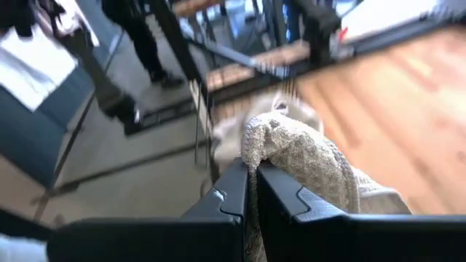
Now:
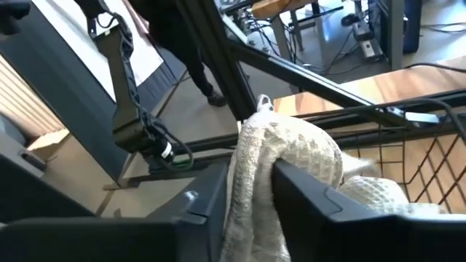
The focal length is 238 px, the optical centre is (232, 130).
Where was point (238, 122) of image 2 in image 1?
[189, 85]
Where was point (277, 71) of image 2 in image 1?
[209, 51]
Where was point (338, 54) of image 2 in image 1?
[246, 44]
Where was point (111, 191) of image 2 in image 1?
[43, 202]
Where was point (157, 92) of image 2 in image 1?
[77, 94]
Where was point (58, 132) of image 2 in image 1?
out of view
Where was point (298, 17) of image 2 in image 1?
[209, 18]
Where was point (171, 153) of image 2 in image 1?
[139, 118]
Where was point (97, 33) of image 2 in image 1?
[60, 33]
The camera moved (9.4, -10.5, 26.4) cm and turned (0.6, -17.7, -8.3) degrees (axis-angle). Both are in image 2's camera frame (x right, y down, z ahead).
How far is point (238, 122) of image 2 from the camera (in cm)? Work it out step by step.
Same point in image 1: (189, 85)
Lens distortion: small
Without the rotation = (189, 85) rotated by (-0.6, 17.7, 8.3) degrees = (270, 87)
Shift in y = 87 - 122 = -35 px
Pixels from centre = 87 - 130 = -43 px
Depth = (focal length * move down - pixels from centre * move ahead) / shift = (238 * (-10.5) - (-43) * 26.4) / (-35) = (-2499 - (-1135.2)) / (-35) = -1363.8 / (-35) = 39.0 cm
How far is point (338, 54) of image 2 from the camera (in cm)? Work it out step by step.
Same point in image 1: (246, 44)
Lens distortion: small
Without the rotation = (246, 44) rotated by (-0.6, 17.7, 8.3) degrees = (337, 49)
Shift in y = 49 - 54 = -5 px, too small to triangulate
Depth by eye ≈ 172.2 cm
